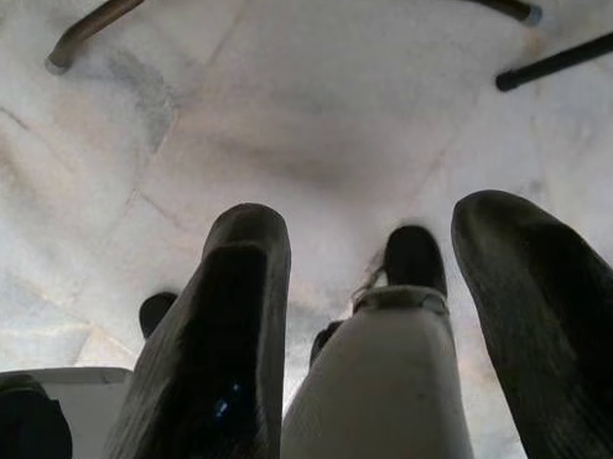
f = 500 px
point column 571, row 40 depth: 59 cm
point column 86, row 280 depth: 68 cm
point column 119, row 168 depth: 67 cm
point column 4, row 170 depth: 69 cm
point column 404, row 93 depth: 62 cm
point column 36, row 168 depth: 68 cm
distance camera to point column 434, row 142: 61 cm
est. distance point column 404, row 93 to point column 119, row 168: 38 cm
